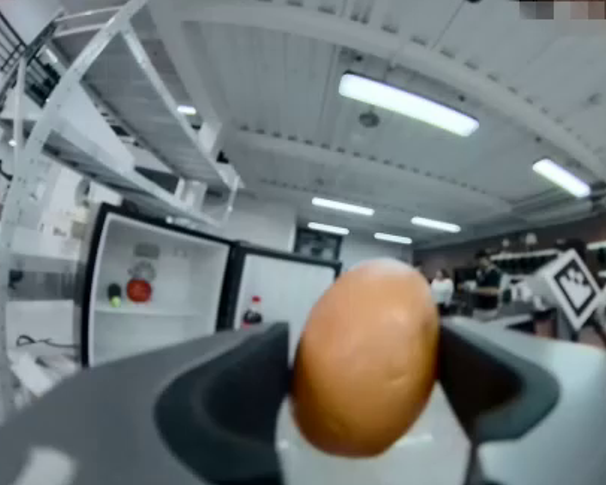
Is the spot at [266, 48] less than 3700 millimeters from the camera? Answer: yes
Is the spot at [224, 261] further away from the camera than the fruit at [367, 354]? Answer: yes
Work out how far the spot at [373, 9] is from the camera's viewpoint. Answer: ~963 millimeters
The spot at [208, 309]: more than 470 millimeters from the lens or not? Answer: yes
